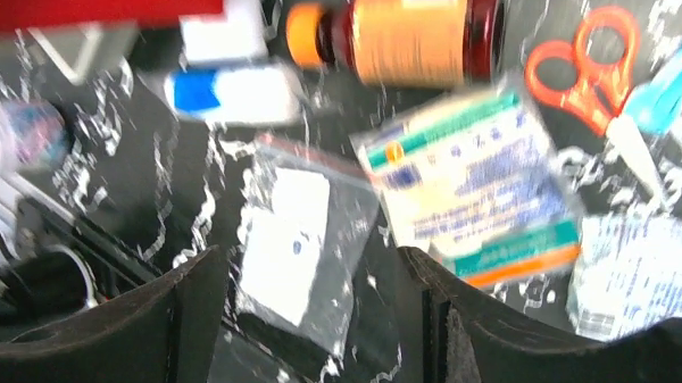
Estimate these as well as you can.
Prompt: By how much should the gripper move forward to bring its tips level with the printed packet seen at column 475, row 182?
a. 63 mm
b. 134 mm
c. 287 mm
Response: a

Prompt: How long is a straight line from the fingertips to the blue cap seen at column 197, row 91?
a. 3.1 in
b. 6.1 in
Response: b

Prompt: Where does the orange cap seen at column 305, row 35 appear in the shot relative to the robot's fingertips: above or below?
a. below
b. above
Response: b

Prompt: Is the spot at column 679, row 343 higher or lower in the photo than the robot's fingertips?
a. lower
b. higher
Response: a

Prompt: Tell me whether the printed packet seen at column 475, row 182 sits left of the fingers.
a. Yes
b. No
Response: b

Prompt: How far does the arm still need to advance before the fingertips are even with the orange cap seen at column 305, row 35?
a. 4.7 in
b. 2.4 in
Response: a

